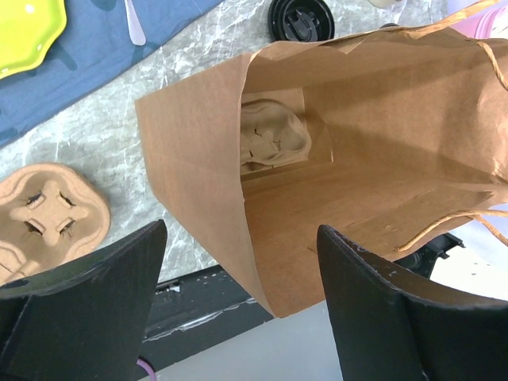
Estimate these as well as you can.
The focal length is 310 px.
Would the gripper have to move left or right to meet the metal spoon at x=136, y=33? For the metal spoon at x=136, y=33, it's left.
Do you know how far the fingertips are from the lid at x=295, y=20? I estimate 40.6 cm.
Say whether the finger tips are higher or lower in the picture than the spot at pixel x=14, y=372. In the picture, the finger tips appear higher than the spot at pixel x=14, y=372.
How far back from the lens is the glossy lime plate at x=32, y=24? Close to 31.8 cm.
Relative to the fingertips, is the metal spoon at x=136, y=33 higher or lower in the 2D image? The metal spoon at x=136, y=33 is higher in the 2D image.
